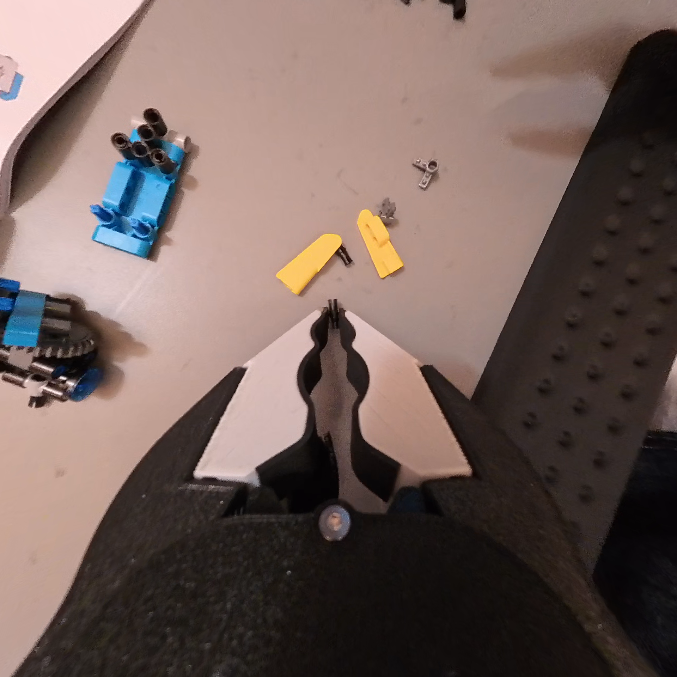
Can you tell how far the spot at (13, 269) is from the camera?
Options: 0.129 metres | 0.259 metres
0.129 metres
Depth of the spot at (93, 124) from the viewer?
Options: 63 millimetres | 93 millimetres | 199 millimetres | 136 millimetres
136 millimetres
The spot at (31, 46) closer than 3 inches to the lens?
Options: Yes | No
No
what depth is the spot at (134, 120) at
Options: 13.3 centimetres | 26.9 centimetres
13.3 centimetres
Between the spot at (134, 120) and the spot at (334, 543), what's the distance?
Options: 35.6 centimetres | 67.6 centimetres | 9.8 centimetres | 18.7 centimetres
18.7 centimetres
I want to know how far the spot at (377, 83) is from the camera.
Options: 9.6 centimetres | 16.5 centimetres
16.5 centimetres
